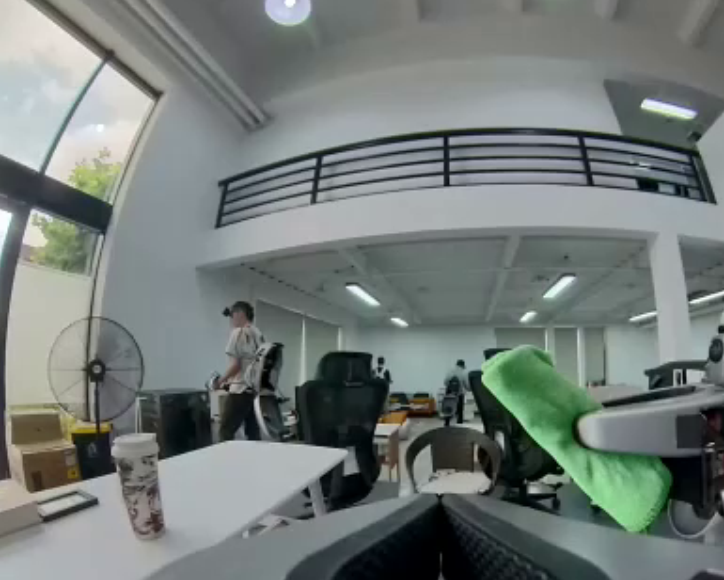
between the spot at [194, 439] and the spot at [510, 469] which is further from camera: the spot at [194, 439]
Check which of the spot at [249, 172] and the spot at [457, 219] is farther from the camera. the spot at [249, 172]
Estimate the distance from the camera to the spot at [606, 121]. 8.4 feet
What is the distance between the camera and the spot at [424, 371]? 19.7 feet
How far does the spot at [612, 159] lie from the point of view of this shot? 7.7 feet
